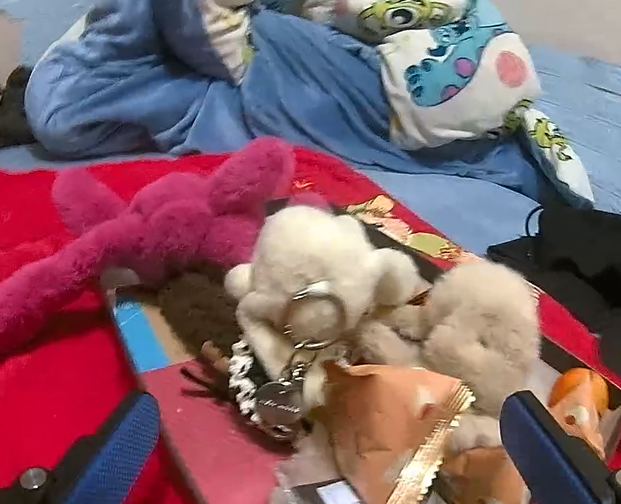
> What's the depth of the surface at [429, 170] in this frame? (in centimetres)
approximately 78.6 cm
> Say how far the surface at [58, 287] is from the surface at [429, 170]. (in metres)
approximately 0.731 m
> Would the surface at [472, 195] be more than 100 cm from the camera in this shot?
no
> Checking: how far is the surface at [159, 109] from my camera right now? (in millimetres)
approximately 620 mm
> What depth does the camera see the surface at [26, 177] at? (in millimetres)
approximately 416 mm
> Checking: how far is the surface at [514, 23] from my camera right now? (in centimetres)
approximately 92.6 cm
